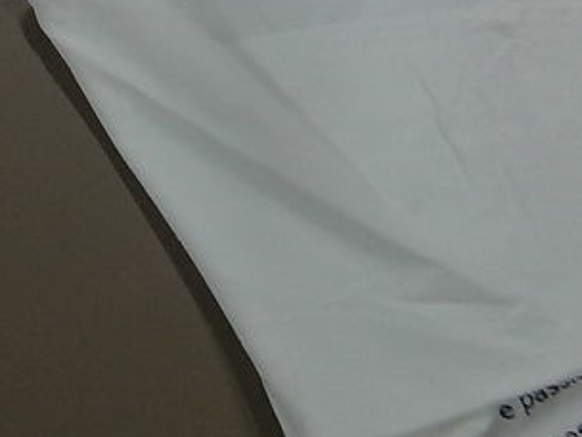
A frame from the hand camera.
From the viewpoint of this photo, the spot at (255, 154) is 16.0 inches away.
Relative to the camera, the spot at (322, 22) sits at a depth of 17.7 inches.
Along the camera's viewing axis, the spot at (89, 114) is 15.7 inches out.
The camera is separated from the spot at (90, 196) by 15.0 inches.
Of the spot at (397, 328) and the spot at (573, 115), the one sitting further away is the spot at (573, 115).
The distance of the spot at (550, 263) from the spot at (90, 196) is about 8.2 inches.
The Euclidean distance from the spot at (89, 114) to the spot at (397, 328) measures 6.5 inches.
